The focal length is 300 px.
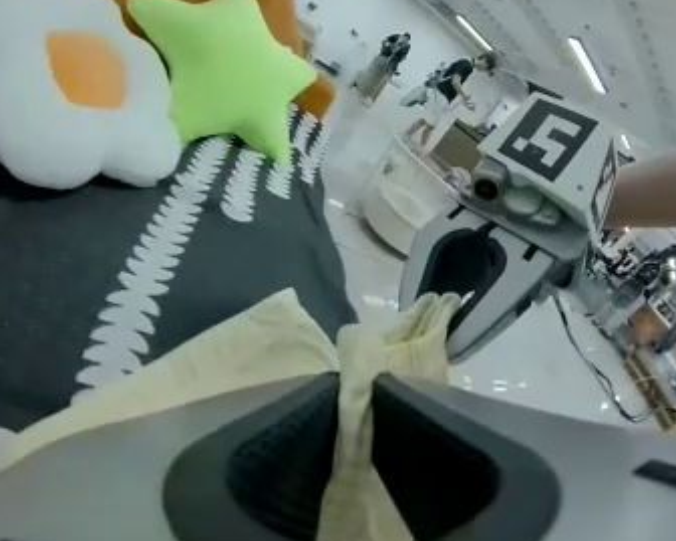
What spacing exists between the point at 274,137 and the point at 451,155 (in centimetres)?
309.2

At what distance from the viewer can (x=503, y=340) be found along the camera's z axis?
4.820 ft

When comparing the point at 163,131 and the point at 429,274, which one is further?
the point at 163,131

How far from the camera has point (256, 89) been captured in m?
0.453

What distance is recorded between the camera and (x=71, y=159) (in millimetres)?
235

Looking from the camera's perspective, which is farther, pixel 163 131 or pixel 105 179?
pixel 163 131

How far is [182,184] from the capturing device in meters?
0.348

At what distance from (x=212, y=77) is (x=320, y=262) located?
340 millimetres

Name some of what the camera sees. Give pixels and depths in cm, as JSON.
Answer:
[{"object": "cloth", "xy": [351, 421], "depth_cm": 10.8}]

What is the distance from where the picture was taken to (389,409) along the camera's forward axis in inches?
4.01

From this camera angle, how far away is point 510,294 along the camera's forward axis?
0.577ft

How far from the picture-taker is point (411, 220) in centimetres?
135.3

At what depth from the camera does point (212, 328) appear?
25.9 cm

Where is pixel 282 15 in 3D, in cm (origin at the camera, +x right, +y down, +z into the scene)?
(-13.1, -56.4, 53.1)

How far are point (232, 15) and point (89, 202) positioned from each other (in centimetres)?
37.4

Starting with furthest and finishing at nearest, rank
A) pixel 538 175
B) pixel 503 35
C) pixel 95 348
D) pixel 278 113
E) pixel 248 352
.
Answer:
pixel 503 35, pixel 278 113, pixel 248 352, pixel 95 348, pixel 538 175

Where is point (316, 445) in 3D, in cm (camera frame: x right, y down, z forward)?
(-0.8, 6.1, 9.9)

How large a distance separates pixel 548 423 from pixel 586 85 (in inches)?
228.98
